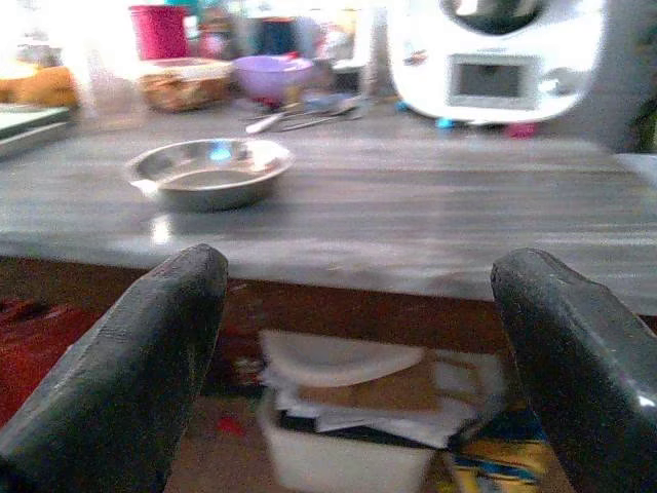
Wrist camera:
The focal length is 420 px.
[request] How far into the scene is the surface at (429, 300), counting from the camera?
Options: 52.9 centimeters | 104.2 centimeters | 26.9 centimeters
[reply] 26.9 centimeters
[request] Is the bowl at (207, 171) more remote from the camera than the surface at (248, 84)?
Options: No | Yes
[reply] No
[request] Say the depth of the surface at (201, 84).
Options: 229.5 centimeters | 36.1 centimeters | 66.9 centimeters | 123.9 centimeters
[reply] 66.9 centimeters
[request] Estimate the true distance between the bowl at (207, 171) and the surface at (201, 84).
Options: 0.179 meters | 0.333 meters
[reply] 0.333 meters
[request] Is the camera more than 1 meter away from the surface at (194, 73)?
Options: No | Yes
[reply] No
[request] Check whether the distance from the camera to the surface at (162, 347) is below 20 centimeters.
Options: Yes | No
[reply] Yes
